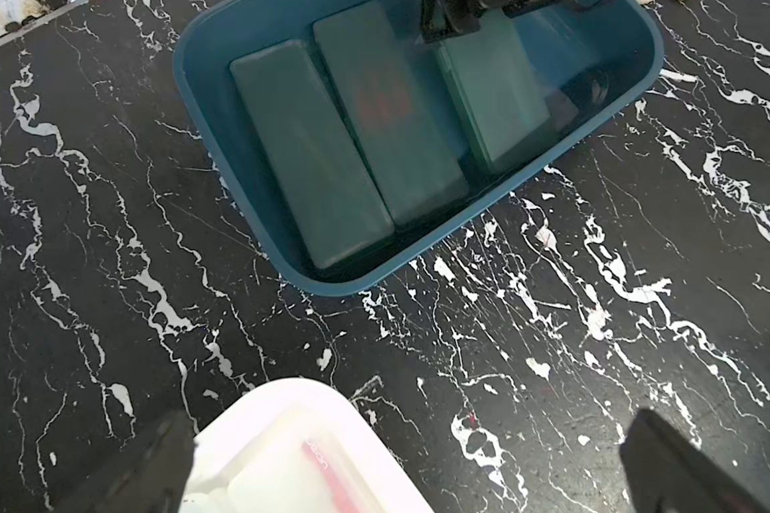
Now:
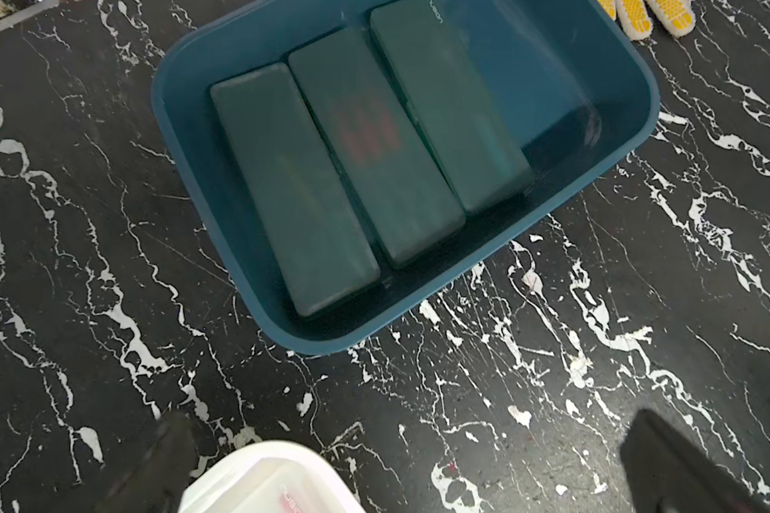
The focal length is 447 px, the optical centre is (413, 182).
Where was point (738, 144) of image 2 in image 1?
[751, 98]
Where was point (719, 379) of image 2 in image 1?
[743, 329]
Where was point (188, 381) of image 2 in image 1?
[212, 339]
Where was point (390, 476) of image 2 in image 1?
[410, 428]
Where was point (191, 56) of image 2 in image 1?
[209, 31]
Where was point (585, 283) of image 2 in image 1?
[599, 238]
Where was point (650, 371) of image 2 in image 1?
[671, 322]
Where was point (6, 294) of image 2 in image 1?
[43, 262]
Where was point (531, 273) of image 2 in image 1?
[544, 230]
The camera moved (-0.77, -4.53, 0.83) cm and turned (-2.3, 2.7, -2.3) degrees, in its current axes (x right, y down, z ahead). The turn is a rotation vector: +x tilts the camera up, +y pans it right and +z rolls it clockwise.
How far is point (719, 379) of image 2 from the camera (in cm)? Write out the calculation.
In image 1: (743, 329)
Lens distortion: small, but non-square pixels can throw off triangulation
Depth ≈ 36.6 cm
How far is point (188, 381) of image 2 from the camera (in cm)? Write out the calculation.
In image 1: (212, 339)
Lens distortion: small, but non-square pixels can throw off triangulation
Depth ≈ 33.1 cm
